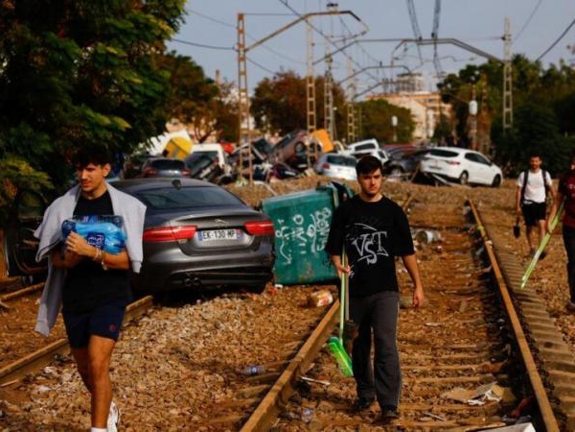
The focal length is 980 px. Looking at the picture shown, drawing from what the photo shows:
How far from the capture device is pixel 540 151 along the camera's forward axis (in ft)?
144

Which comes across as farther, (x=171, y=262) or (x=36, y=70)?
(x=36, y=70)

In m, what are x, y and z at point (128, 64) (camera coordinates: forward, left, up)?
(22.86, 3.68, 3.50)

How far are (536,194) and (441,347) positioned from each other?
23.2 ft

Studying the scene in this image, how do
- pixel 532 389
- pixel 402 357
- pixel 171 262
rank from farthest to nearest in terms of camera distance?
pixel 171 262 → pixel 402 357 → pixel 532 389

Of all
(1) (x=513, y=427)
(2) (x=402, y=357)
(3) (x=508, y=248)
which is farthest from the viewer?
(3) (x=508, y=248)

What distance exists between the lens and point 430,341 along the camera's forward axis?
9573mm

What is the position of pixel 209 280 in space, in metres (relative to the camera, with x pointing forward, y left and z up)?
(11.19, 0.89, -0.74)

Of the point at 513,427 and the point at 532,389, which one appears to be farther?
the point at 532,389

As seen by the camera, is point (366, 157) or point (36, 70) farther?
point (36, 70)

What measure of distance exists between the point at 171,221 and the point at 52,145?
9.35 metres

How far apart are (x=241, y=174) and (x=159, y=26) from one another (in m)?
18.3

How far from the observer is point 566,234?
10.7m

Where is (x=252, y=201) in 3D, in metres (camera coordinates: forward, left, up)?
(31.10, 1.11, 0.47)

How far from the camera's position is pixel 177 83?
246 ft

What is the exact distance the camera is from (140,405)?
280 inches

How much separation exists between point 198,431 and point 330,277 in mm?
6998

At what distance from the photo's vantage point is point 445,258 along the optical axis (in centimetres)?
1749

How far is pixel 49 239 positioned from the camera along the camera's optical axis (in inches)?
207

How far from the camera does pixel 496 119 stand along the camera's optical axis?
75875 millimetres

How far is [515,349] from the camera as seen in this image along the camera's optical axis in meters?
8.53

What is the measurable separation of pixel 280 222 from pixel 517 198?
4.44 meters

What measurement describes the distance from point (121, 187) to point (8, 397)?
553cm
